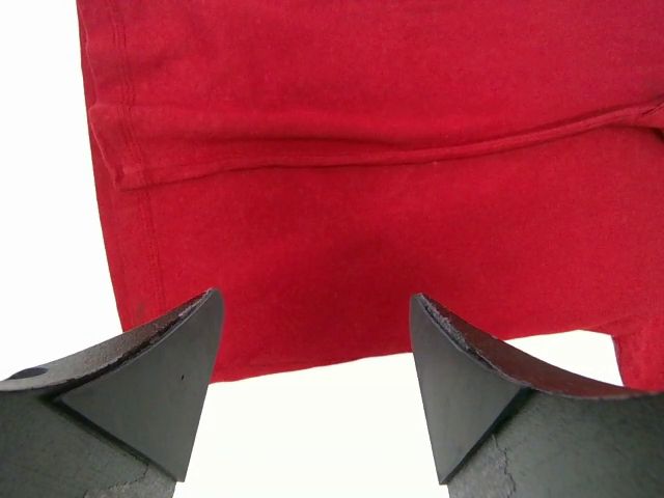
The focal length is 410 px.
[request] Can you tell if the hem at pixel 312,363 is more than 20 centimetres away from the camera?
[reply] Yes
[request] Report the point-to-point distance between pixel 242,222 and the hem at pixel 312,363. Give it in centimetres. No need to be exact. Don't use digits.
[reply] Twelve centimetres
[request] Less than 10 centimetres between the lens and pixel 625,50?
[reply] No
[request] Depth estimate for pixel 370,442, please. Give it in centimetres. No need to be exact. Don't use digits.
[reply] Thirty-two centimetres
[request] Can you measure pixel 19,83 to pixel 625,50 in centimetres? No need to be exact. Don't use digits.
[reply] Forty-five centimetres
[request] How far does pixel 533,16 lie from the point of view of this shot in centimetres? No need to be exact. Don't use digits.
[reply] Thirty-one centimetres
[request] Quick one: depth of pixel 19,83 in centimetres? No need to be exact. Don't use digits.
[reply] Twenty-eight centimetres
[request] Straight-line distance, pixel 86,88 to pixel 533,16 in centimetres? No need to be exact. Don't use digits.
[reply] Thirty-four centimetres
